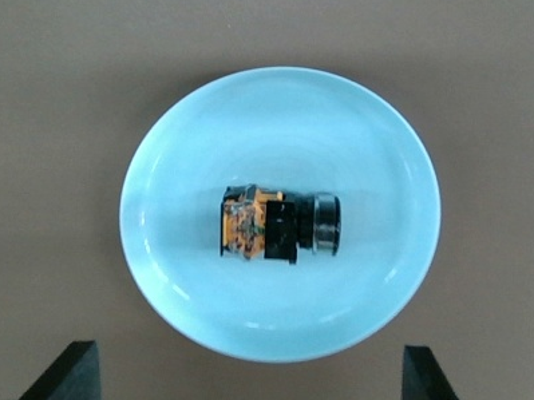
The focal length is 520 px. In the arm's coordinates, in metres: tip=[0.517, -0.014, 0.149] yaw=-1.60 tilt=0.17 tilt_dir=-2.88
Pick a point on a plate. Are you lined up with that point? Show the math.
Plate: pixel (280, 308)
Going straight down, the gripper lands at: (255, 214)
Error right in the picture ≈ 0.013 m
Error up in the picture ≈ -0.074 m
Picture right, in the arm's axes = (cos(yaw), sin(yaw)) = (cos(-1.60), sin(-1.60)) = (-0.029, -1.000)
Picture up, in the arm's axes = (-sin(yaw), cos(yaw)) = (1.000, -0.029)
Move = error right × picture right + error up × picture up = 0.013 × (-0.029, -1.000) + (-0.074) × (1.000, -0.029) = (-0.074, -0.011) m
Target = tip + move = (0.517, -0.014) + (-0.074, -0.011) = (0.443, -0.025) m
Distance to move = √((-0.074)² + (-0.011)²) = 0.075 m
Lined up (within 0.02 m)? 0.075 ≥ 0.02, so no
